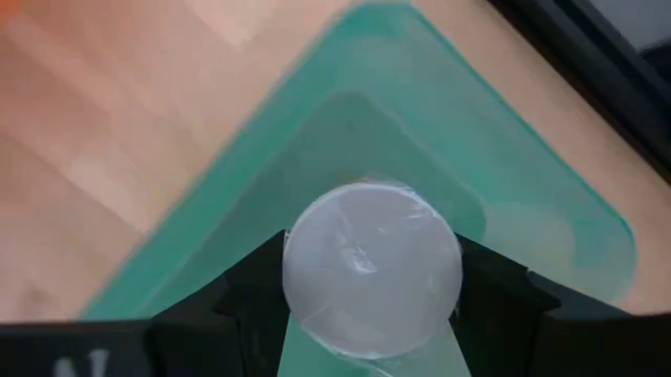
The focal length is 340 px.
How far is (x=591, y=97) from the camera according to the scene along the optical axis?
179 millimetres

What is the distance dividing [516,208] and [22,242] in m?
0.243

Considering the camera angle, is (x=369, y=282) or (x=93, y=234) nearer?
(x=369, y=282)

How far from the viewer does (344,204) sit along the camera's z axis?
0.086 m

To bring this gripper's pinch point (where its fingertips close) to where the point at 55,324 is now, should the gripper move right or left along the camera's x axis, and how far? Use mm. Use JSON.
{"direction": "left", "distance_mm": 40}

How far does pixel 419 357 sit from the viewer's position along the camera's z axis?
17.9cm

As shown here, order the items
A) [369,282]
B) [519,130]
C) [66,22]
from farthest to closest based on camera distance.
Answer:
[519,130] → [66,22] → [369,282]

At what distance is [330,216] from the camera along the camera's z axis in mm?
86

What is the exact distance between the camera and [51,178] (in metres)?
0.154

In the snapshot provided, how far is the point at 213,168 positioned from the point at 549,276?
0.188m

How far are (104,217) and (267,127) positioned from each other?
87 mm

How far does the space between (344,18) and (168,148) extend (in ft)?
0.344

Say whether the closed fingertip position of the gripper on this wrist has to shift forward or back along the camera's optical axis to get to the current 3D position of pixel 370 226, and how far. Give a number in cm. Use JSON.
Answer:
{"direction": "back", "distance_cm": 2.4}

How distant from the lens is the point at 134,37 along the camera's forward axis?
0.155m

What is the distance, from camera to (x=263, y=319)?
72mm

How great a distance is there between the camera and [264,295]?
0.073 m

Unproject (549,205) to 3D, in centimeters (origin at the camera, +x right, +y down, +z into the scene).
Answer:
(11.8, 1.0, 18.5)

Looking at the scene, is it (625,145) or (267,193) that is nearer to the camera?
(267,193)

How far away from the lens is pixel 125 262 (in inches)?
6.29

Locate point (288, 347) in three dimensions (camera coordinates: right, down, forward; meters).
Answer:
(-0.023, 0.080, 0.171)

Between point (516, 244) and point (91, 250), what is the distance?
0.214 metres

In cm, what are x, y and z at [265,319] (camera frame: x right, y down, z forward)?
(-1.5, 2.9, 7.4)

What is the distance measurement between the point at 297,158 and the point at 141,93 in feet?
0.256

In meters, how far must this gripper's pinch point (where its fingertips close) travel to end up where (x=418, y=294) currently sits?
0.027

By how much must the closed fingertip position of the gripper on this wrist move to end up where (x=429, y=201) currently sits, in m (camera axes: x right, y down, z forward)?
(0.038, -0.011, 0.065)

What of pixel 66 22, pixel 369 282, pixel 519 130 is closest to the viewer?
pixel 369 282
